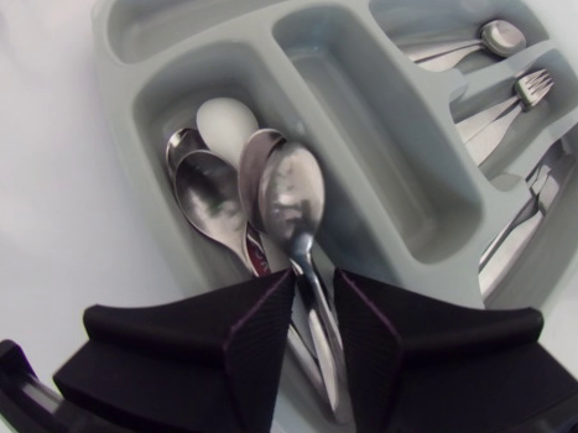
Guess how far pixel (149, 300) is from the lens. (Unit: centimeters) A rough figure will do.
11
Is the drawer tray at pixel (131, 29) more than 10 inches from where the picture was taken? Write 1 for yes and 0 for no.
0
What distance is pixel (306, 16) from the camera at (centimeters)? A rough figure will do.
11
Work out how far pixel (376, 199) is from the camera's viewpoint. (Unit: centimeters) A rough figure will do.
9
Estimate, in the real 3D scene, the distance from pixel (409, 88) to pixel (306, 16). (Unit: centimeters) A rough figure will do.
6
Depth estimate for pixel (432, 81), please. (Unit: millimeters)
101
